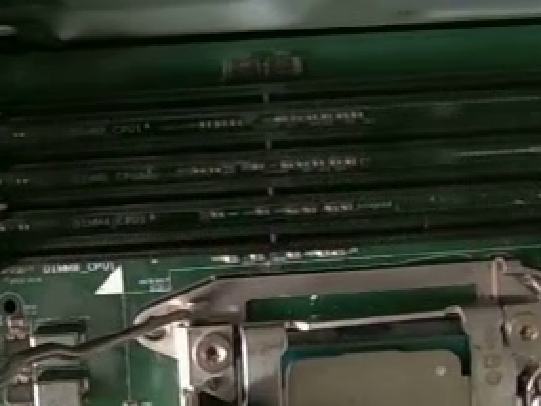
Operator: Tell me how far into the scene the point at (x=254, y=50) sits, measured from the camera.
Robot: About 16.7 cm
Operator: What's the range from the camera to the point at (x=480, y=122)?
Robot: About 17.3 cm
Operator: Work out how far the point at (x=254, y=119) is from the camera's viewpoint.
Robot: About 16.7 cm
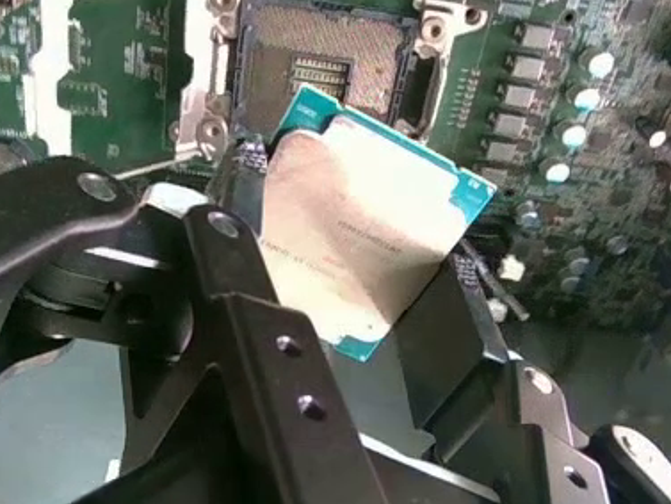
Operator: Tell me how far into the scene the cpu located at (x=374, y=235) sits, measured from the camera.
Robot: About 14.9 cm
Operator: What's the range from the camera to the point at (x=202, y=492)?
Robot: About 7.1 cm
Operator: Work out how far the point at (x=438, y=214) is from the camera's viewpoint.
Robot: About 15.0 cm
